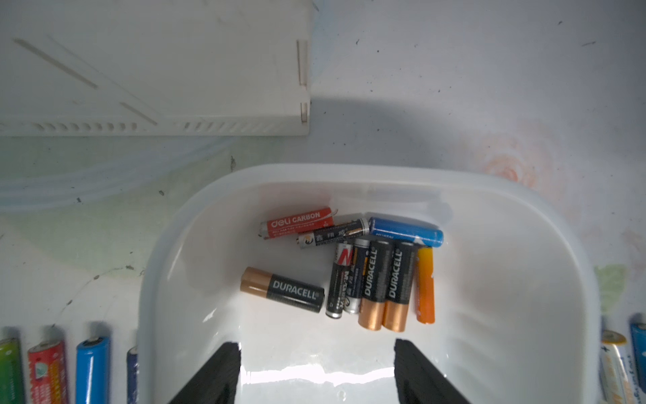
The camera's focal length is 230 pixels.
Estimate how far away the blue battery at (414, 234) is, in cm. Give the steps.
Physical size ≈ 4.3 cm
Edges: (369, 225), (443, 240)
Size in the image = √((443 − 369)² + (240 − 225)²) = 76 px
Distance from the camera = focal length × physical size / size in the image = 230 × 4.3 / 76 = 13.0 cm
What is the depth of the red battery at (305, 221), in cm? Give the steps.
Physical size ≈ 4.4 cm
Edges: (259, 232), (332, 215)
Size in the image = √((332 − 259)² + (232 − 215)²) = 75 px
Distance from the camera = focal length × physical size / size in the image = 230 × 4.4 / 75 = 13.5 cm
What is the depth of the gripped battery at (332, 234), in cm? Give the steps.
Physical size ≈ 4.3 cm
Edges: (297, 243), (369, 225)
Size in the image = √((369 − 297)² + (243 − 225)²) = 74 px
Distance from the camera = focal length × physical size / size in the image = 230 × 4.3 / 74 = 13.4 cm
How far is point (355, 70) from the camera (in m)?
0.137
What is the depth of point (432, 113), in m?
0.140
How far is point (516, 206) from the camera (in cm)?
8.0
